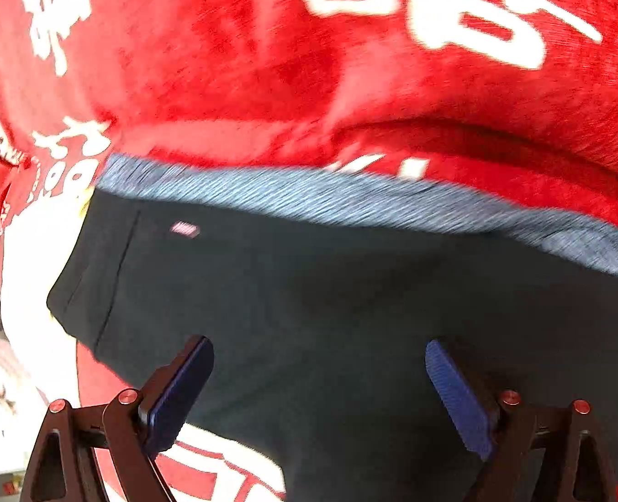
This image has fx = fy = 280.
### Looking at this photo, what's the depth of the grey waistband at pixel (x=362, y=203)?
Depth: 6.8 inches.

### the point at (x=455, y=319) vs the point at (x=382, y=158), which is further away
The point at (x=382, y=158) is further away.

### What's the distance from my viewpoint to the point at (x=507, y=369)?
Maybe 4.4 inches.

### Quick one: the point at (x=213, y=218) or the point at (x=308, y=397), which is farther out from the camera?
The point at (x=213, y=218) is more distant.

